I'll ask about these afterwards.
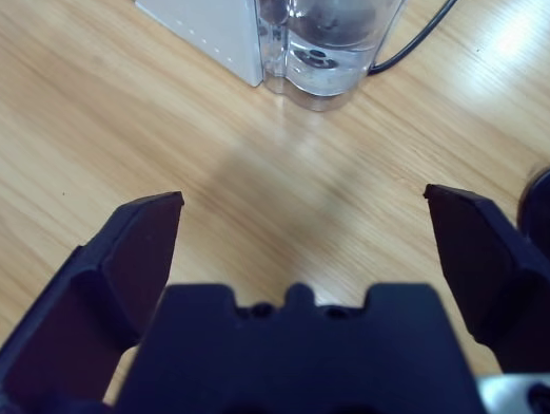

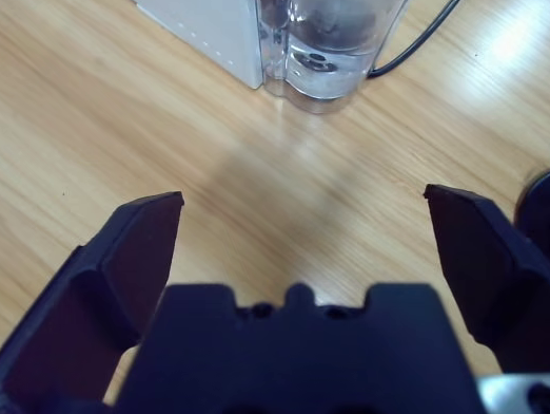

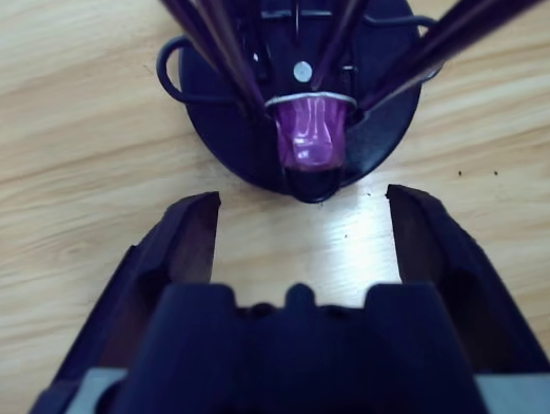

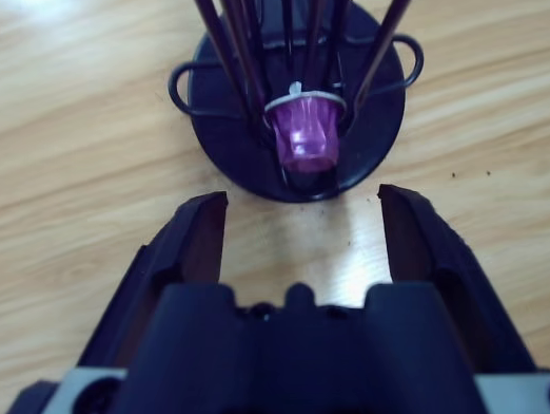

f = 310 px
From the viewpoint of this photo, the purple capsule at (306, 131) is 12 centimetres away.
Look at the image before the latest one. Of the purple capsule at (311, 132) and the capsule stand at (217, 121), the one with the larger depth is the capsule stand.
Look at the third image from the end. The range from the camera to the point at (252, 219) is 24 centimetres.
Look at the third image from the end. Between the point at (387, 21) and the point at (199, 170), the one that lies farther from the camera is the point at (199, 170).
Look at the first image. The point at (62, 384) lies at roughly 7 centimetres from the camera.
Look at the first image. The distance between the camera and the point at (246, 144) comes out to 25 centimetres.
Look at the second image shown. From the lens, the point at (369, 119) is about 26 centimetres away.
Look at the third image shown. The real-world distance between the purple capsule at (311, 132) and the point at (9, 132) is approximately 15 centimetres.
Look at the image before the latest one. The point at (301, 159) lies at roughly 12 centimetres from the camera.
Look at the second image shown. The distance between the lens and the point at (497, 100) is 26 centimetres.
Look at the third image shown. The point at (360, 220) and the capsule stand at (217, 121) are 9 centimetres apart.
